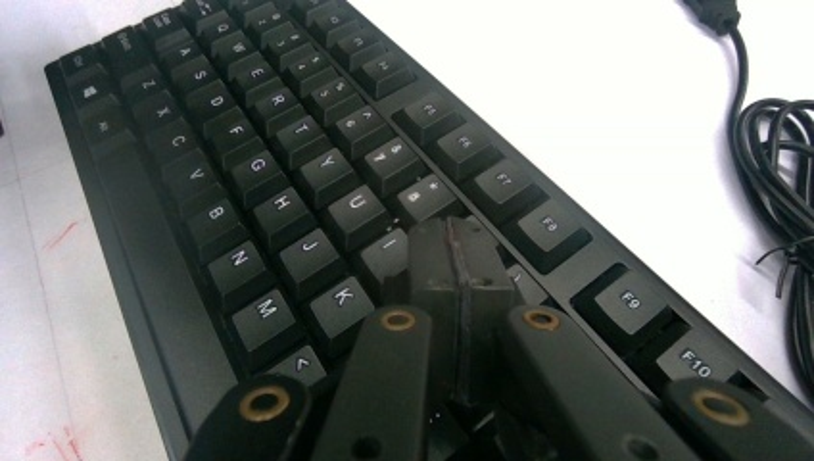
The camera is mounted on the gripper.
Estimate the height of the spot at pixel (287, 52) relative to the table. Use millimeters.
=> 21 millimetres.
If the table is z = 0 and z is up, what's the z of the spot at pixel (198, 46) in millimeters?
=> 16 millimetres.
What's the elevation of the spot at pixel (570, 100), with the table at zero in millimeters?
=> 0 millimetres.
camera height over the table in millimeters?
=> 125 millimetres.
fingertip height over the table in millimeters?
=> 23 millimetres.
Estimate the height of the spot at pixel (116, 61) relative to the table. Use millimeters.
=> 18 millimetres.
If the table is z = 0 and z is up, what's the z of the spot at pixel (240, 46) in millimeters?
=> 20 millimetres.
